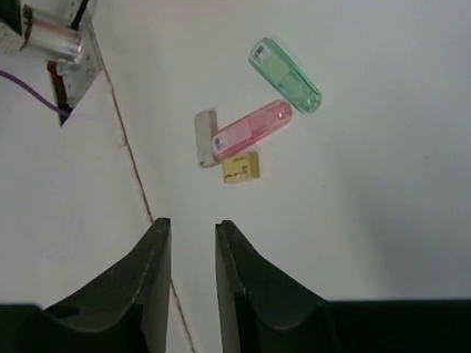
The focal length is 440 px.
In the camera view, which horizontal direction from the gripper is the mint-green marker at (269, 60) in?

right

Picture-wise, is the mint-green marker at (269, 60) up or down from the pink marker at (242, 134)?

up

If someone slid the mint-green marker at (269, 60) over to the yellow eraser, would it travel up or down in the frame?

down

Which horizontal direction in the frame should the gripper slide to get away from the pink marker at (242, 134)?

left

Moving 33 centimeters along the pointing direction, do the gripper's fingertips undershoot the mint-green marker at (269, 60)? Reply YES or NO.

NO

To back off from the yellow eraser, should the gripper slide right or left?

left

